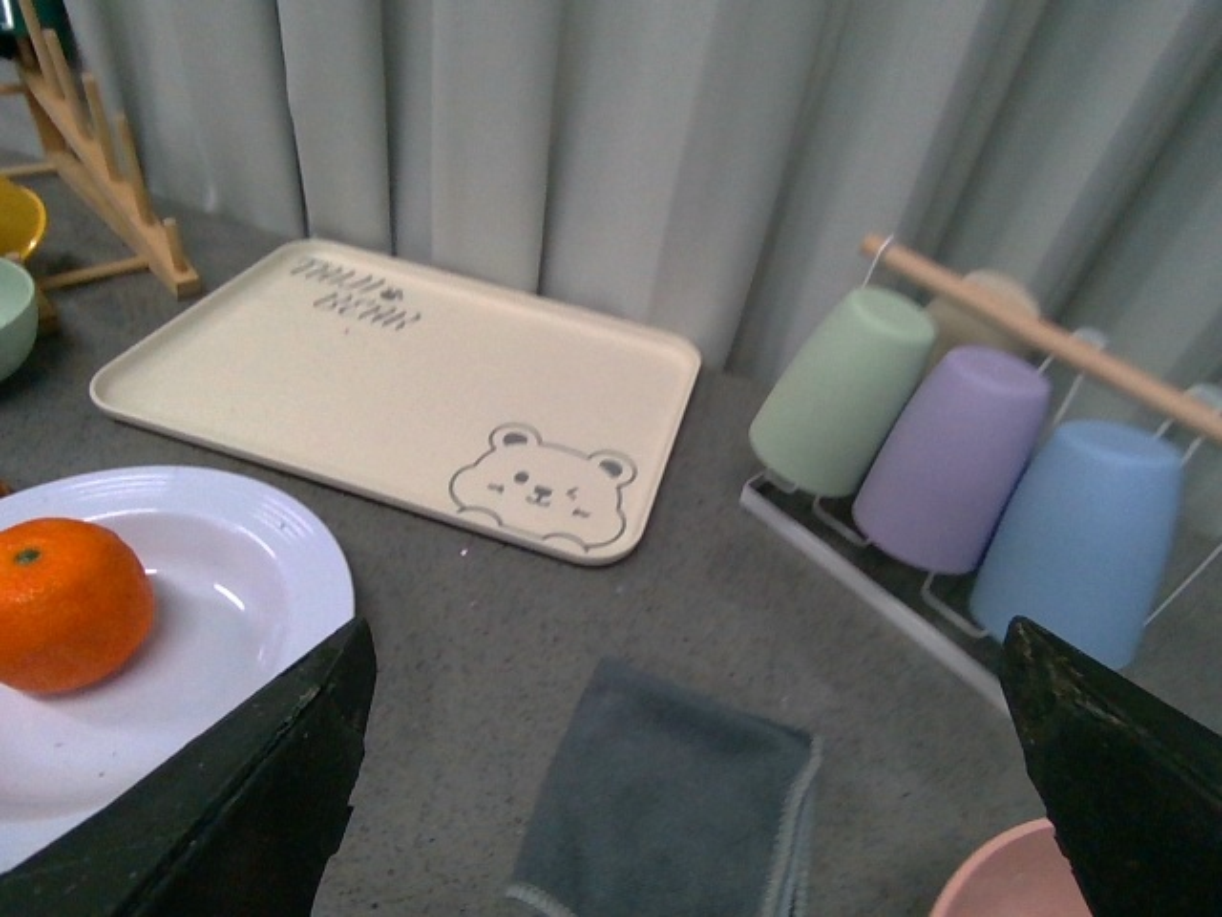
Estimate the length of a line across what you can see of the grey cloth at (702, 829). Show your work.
Actual size ≈ 12.3 cm
Opposite edges: (545, 777), (808, 864)
Size in the image = √((808 − 545)² + (864 − 777)²) = 277 px
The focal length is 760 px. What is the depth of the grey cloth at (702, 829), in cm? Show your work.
Distance from the camera = focal length × actual size / size in the image = 760 × 12.3 / 277 = 33.7 cm
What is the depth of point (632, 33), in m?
0.518
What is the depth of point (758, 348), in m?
0.662
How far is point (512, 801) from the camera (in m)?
0.347
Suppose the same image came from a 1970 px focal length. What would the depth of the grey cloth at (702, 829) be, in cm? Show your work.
Distance from the camera = focal length × actual size / size in the image = 1970 × 12.3 / 277 = 87.5 cm
